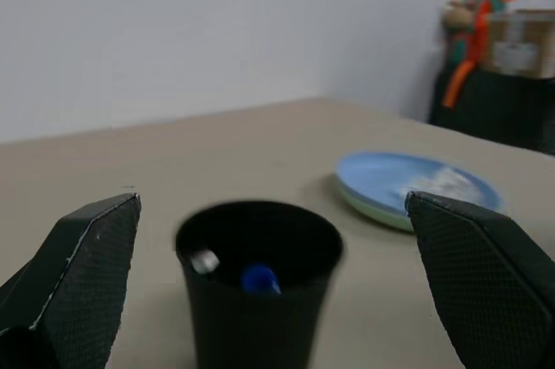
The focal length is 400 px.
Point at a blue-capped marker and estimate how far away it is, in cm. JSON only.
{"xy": [258, 276], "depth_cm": 22.2}
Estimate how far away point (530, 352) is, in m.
0.060
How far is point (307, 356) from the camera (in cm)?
21.4
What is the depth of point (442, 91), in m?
1.158
